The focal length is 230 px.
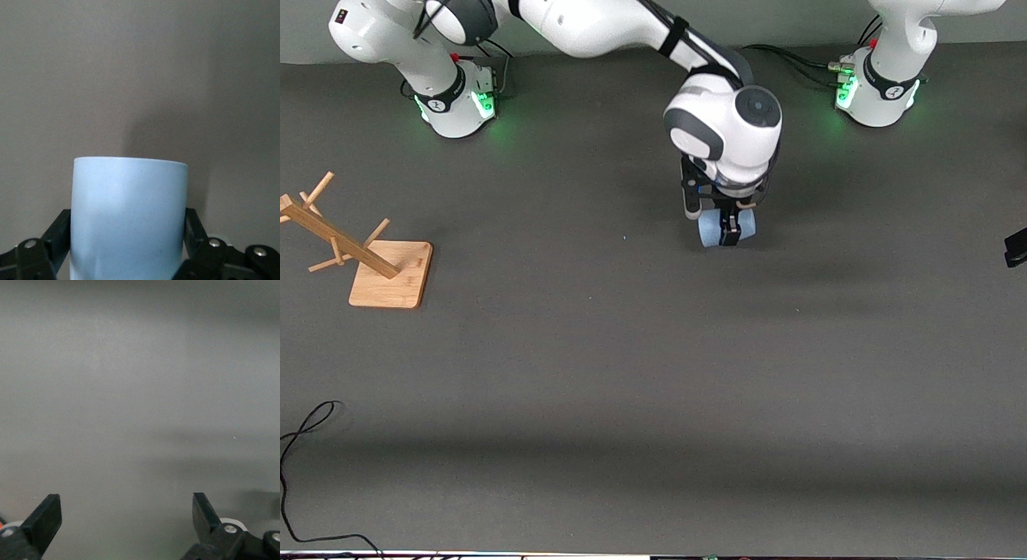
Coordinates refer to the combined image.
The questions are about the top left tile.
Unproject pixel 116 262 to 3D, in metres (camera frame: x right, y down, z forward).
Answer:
(-0.011, 0.059, 0.109)

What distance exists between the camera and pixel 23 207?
241mm

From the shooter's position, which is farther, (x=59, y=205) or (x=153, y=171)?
(x=59, y=205)

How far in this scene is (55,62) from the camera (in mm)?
232

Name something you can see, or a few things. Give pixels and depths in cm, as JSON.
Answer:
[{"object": "cup", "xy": [129, 218], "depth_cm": 10.9}]

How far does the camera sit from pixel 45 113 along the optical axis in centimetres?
23.5

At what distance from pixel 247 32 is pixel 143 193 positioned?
0.657 ft

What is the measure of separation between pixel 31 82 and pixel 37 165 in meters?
0.087

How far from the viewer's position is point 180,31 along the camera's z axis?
22.4 centimetres

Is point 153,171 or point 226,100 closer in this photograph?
point 153,171

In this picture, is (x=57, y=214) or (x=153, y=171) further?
(x=57, y=214)

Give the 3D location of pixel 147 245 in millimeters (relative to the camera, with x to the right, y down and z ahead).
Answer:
(4, 52, 110)

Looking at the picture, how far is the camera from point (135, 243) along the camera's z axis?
0.109 m

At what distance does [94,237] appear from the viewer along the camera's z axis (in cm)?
11.2

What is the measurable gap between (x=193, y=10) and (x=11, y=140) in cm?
23.0

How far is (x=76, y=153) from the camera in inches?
9.26

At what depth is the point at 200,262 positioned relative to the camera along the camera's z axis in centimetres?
9.3

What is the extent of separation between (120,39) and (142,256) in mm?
198
